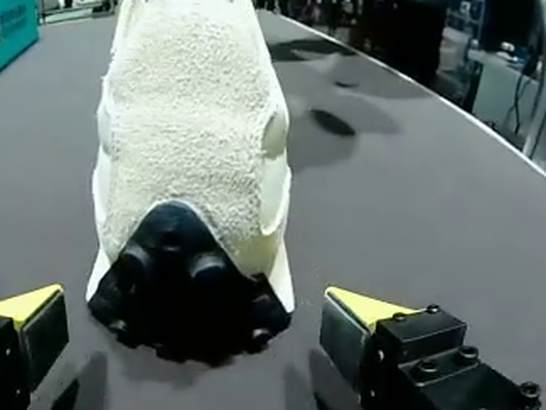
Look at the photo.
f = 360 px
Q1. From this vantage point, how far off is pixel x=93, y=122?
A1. 28.6 cm

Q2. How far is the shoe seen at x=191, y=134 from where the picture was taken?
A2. 9.0 cm

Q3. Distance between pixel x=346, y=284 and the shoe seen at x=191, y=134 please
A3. 11.9 cm

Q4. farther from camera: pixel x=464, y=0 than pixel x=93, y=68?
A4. Yes

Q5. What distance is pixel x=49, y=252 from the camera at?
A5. 16.5 cm

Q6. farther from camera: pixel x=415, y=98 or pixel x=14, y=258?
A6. Pixel x=415, y=98

